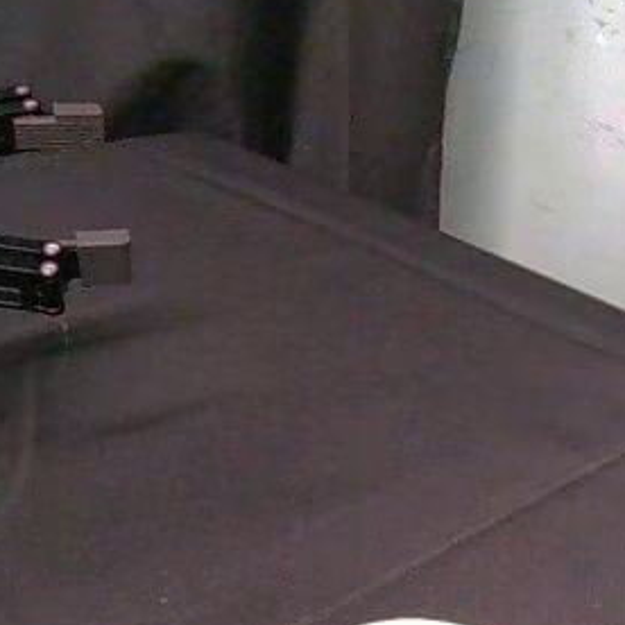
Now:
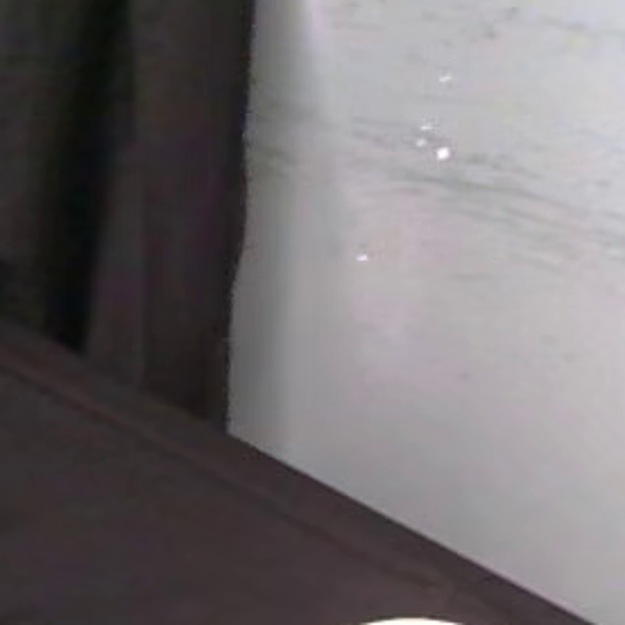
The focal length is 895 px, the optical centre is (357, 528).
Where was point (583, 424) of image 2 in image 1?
out of view
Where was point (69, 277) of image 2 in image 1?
[270, 83]
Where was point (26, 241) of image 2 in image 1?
[224, 38]
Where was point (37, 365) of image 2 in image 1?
[235, 171]
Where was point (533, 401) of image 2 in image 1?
out of view
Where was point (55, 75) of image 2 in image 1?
out of view
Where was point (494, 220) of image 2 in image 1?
out of view
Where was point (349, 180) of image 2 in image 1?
out of view
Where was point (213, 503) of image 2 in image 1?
[423, 300]
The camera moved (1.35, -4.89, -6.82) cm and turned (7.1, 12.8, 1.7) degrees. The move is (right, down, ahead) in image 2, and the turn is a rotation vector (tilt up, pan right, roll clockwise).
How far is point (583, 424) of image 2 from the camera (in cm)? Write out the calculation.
Match in image 1: out of view, so can't triangulate
Depth ≈ 76.2 cm
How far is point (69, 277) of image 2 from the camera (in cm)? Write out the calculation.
Match in image 1: (270, 83)
Lens distortion: small
Without the rotation = (270, 83) rotated by (-7.1, -12.8, -1.7) degrees = (58, 202)
Shift in y = 202 - 277 = -75 px
Pixels from centre = 202 - 528 = -326 px
Depth = (focal length × move down - pixels from centre × move ahead) / shift = (895 × (-4.89) - (-326) × (-6.82)) / (-75) = (-4376.55 - 2223.32) / (-75) = -6599.87 / (-75) = 88.0 cm
